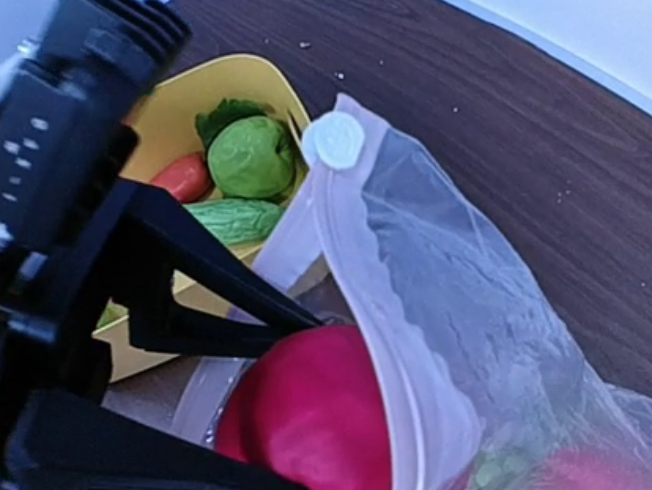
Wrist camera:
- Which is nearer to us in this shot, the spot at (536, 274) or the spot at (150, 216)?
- the spot at (150, 216)
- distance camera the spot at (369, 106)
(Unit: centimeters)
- roughly 54.3 centimetres
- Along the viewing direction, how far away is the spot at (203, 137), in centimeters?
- roughly 51.3 centimetres
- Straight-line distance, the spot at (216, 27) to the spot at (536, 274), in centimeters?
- roughly 51.9 centimetres
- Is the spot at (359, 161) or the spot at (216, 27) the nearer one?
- the spot at (359, 161)
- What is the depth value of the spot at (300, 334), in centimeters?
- roughly 15.4 centimetres
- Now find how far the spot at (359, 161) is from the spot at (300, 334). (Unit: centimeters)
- roughly 5.3 centimetres
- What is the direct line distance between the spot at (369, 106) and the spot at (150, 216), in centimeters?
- roughly 41.5 centimetres
